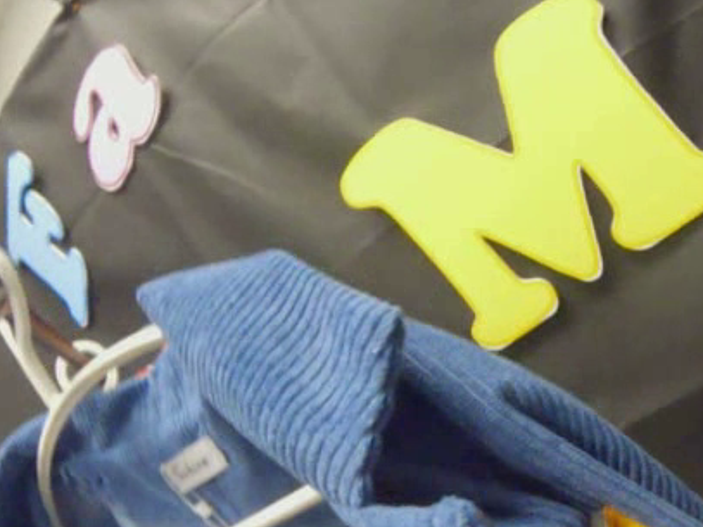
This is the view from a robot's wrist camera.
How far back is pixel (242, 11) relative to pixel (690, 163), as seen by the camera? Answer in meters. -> 0.194 meters
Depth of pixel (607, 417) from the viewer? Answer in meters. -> 0.563 meters
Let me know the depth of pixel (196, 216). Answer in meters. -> 0.722 meters
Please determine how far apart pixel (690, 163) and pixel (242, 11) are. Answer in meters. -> 0.581 meters
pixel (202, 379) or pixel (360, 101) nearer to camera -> pixel (202, 379)
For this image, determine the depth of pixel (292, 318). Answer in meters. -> 0.130 meters
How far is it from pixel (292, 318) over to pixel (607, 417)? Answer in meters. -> 0.559 meters
